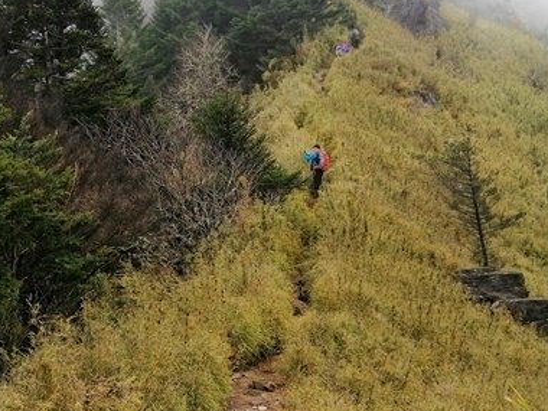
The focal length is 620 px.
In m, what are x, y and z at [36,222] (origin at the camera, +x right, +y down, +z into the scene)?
(-3.24, 0.23, 8.19)

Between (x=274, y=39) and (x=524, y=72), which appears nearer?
(x=274, y=39)

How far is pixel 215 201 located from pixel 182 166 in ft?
4.19

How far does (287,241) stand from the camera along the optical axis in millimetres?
13052

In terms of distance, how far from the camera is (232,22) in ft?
98.7

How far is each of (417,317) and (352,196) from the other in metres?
5.37

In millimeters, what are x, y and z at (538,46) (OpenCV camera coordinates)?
(18801, -11296, 46325)

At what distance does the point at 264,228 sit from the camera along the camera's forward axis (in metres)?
13.1

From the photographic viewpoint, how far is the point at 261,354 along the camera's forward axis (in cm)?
922

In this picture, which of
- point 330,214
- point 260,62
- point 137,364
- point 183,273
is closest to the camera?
point 137,364

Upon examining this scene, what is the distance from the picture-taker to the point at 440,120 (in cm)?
2634

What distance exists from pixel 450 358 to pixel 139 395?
19.7 feet

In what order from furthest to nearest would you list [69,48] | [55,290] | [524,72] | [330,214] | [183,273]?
[524,72] > [69,48] > [330,214] > [183,273] > [55,290]

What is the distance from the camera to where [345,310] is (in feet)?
34.1

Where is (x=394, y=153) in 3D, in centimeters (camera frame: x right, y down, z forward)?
(394, -170, 2084)

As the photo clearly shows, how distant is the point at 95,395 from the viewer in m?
5.43

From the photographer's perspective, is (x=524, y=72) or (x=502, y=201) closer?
(x=502, y=201)

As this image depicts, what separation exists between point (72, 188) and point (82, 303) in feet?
9.68

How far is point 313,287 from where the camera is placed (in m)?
11.2

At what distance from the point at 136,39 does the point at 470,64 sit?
65.8 ft

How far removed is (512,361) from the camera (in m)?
10.9

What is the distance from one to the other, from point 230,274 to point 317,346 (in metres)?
2.16

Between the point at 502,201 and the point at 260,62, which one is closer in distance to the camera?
the point at 502,201
